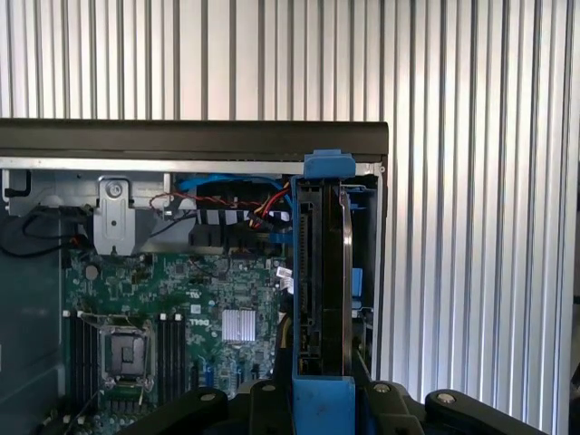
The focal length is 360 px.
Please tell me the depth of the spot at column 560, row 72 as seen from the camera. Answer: The camera is 18.3 inches from the spot at column 560, row 72.
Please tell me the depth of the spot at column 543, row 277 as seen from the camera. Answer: The camera is 19.0 inches from the spot at column 543, row 277.
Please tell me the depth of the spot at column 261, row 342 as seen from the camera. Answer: The camera is 18.9 inches from the spot at column 261, row 342.
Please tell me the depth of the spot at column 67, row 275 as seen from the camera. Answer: The camera is 19.4 inches from the spot at column 67, row 275.
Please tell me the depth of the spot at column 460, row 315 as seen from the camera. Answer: The camera is 19.3 inches from the spot at column 460, row 315.
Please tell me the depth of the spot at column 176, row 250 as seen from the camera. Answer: The camera is 19.3 inches from the spot at column 176, row 250.
